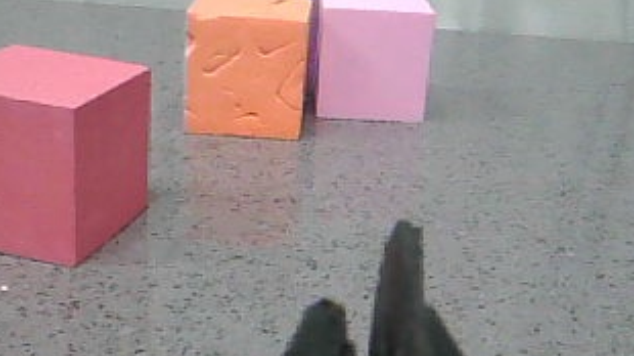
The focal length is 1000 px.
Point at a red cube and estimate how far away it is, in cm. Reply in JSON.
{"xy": [37, 131], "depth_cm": 34.7}
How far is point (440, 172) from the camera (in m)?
0.481
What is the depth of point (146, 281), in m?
0.357
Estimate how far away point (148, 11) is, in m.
0.766
